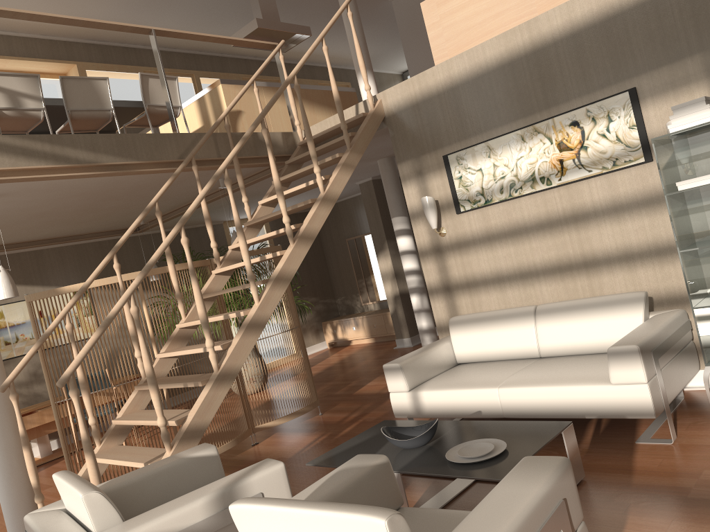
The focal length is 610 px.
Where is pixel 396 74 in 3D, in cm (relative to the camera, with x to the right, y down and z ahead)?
(91, -416, 1334)

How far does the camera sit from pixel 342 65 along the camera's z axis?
1198 cm

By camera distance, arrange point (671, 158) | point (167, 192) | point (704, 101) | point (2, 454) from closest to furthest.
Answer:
point (704, 101) → point (671, 158) → point (2, 454) → point (167, 192)

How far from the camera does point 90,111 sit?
5.51 m

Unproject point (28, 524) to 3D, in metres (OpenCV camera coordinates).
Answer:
(-1.40, 1.11, 2.64)

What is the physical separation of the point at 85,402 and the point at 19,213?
2.43 m

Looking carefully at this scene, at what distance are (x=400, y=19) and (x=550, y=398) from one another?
742 cm

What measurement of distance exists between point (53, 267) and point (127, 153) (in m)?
3.55

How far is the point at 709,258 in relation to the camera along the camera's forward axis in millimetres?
3590

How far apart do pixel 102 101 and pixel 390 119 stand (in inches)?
103

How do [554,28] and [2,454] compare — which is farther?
[554,28]

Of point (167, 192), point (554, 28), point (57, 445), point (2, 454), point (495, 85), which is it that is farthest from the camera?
point (57, 445)

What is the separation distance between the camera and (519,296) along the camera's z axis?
4.76 m

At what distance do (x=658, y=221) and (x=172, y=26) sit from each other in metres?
7.08

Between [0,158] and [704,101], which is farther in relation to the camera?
[0,158]

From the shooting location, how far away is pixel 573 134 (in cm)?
426

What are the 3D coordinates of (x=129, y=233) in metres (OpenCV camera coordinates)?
(-1.64, -0.24, 4.47)

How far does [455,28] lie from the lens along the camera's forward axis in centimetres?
496

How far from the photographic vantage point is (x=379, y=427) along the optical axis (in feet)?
12.4

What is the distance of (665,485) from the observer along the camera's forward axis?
2.80m

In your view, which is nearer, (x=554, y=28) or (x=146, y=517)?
(x=146, y=517)

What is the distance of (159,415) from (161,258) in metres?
5.50

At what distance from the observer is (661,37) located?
381 cm
